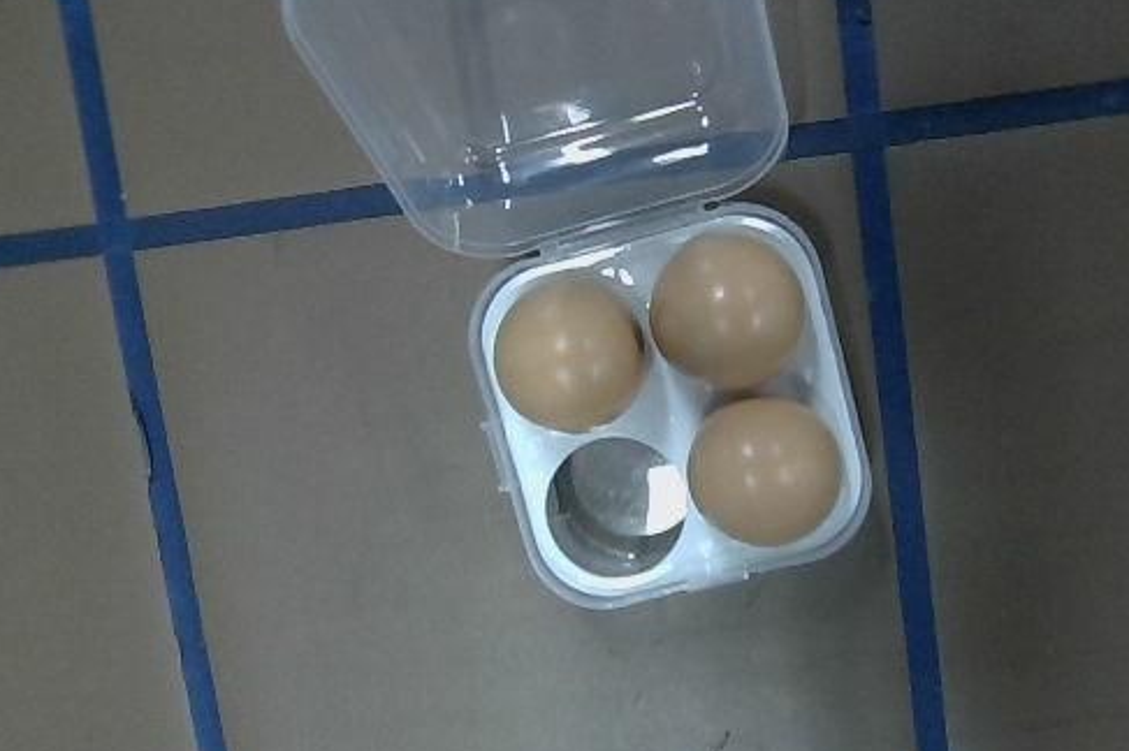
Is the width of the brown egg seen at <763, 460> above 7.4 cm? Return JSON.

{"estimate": false}

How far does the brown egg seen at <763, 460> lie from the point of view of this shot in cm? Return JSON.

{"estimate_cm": 27.5}

